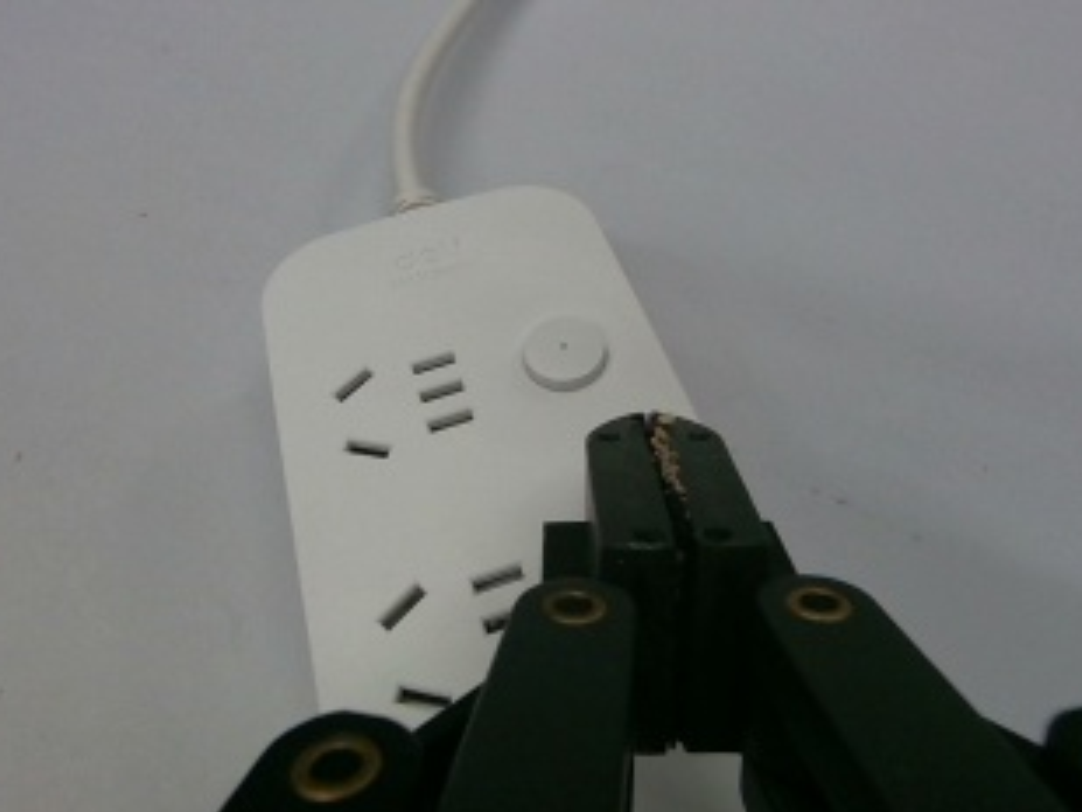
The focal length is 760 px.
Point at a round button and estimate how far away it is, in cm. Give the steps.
Location: (565, 351)
Opposite edges: (523, 353), (607, 353)
Size in pixels = 607 - 523 = 84 px
Actual size ~ 1.4 cm
Depth = focal length * actual size / size in pixels = 760 * 1.4 / 84 = 12.7 cm
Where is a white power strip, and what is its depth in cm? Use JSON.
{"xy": [442, 460], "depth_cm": 12.1}
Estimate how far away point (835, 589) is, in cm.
7.2
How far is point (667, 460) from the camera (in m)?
0.09
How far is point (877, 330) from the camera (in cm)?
16.6
